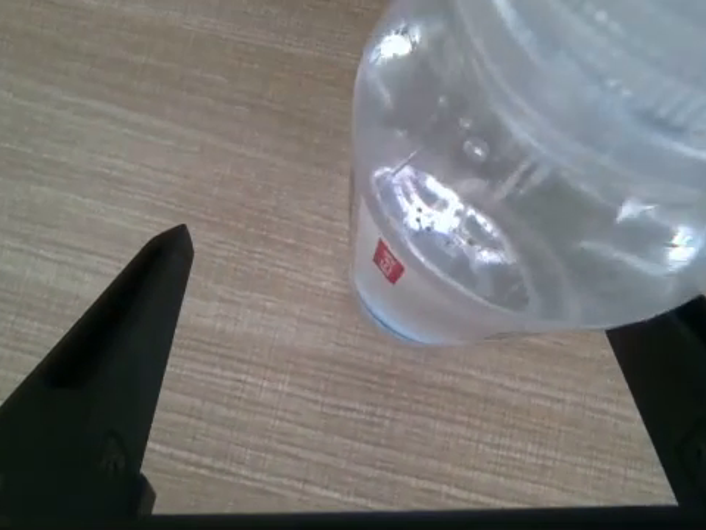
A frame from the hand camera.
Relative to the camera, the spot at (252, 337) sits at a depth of 222 millimetres.
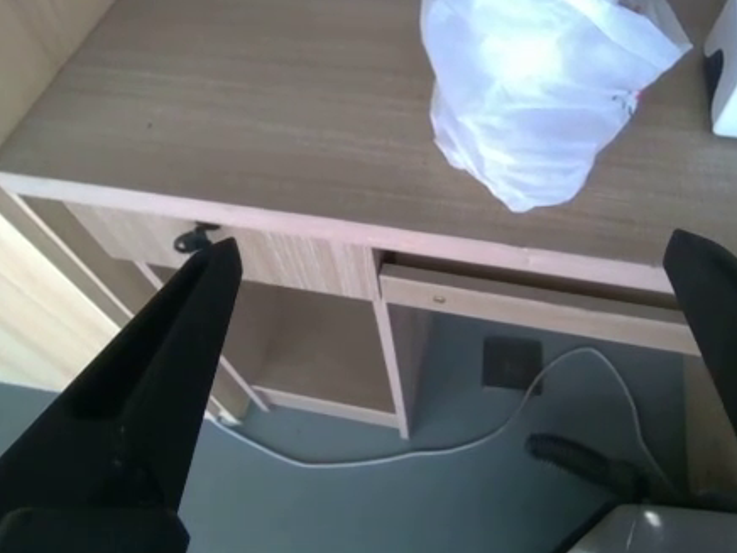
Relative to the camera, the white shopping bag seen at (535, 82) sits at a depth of 313 millimetres.
